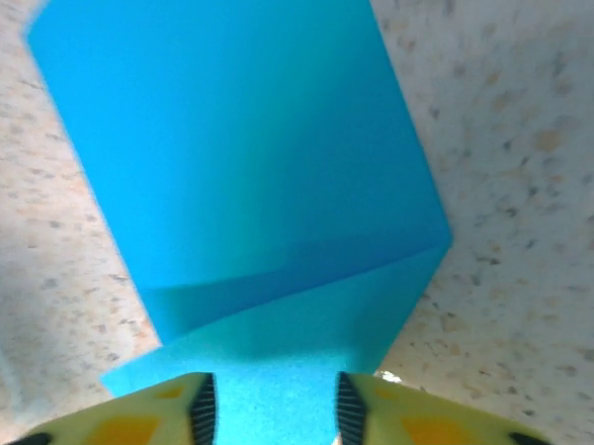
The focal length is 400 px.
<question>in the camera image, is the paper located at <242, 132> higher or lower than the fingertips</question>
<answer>Higher</answer>
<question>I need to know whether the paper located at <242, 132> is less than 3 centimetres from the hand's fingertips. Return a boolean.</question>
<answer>False</answer>
